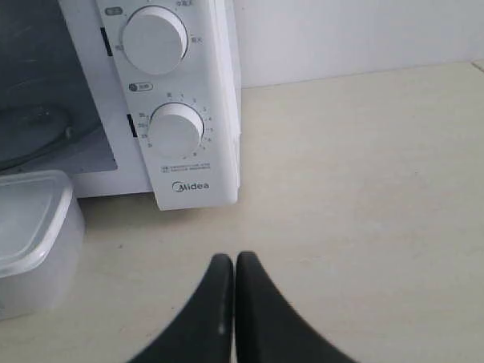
lateral gap from the jaws to the Midea logo @ x=179, y=186 = 5.0 centimetres left
in-plane offset from the tool axis to the microwave @ x=115, y=94 = 9.9 centimetres left and 2.3 centimetres up
the container @ x=31, y=222 side-to-side offset relative to the gripper = 17.5 centimetres left
forward distance from the jaw tips along the gripper's pointing direction to the container @ x=31, y=222 = 21.0 centimetres
the microwave @ x=115, y=94 depth along approach from the fingertips = 23.8 centimetres
